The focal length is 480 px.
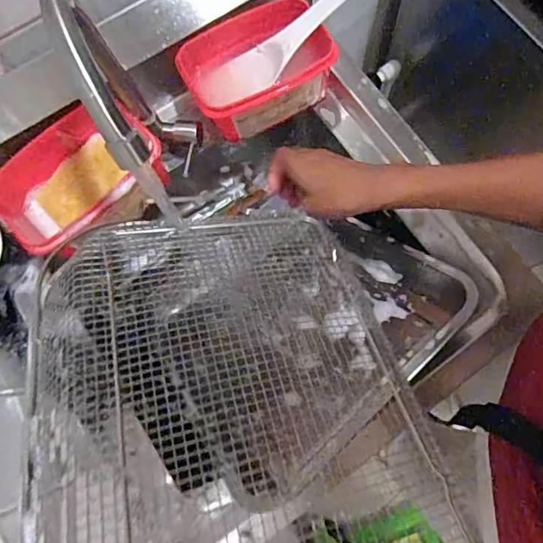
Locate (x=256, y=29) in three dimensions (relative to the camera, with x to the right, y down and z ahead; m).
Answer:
(-0.017, -0.272, 0.525)

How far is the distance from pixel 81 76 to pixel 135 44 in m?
0.247

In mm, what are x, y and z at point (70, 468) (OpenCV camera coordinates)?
(-107, 105, 286)

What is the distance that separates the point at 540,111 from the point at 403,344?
1.988ft

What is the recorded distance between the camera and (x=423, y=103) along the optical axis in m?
0.897

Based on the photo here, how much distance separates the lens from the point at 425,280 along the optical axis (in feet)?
1.737

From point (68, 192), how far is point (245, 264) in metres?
0.212

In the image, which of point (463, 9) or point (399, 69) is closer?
point (463, 9)

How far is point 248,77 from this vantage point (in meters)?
0.539

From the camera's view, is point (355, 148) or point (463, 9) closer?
point (355, 148)

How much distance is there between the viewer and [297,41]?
20.11 inches

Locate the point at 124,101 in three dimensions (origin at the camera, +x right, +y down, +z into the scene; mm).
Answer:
(-145, -171, 486)

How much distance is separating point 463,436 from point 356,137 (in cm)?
34.5

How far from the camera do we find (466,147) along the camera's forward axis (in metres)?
0.930

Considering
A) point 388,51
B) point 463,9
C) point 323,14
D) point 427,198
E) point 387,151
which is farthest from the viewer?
point 388,51

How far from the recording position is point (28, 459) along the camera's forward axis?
0.332 m

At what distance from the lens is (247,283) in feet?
1.978

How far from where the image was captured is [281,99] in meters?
0.512

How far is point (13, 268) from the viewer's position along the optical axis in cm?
55.2

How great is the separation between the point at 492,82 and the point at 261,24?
52.0 cm

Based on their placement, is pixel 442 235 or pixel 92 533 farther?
pixel 442 235

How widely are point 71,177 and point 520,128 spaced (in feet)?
2.568

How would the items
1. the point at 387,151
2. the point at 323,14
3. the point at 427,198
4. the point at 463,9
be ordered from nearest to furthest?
the point at 427,198, the point at 323,14, the point at 387,151, the point at 463,9
